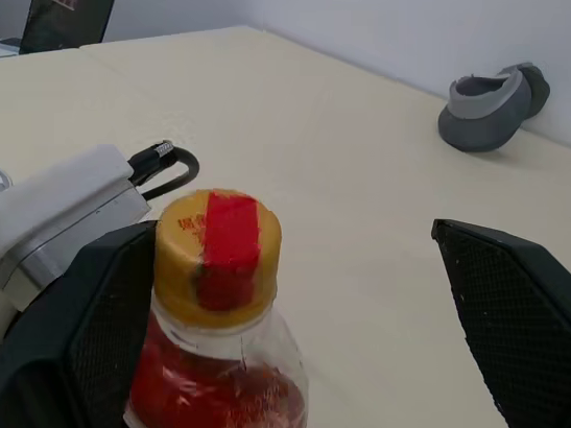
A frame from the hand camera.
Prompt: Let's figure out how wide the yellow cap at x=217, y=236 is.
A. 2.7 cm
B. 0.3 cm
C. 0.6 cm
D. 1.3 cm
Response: A

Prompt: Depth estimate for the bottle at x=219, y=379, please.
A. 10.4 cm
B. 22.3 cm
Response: A

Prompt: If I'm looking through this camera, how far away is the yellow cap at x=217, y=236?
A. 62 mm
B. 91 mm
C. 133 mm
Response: B

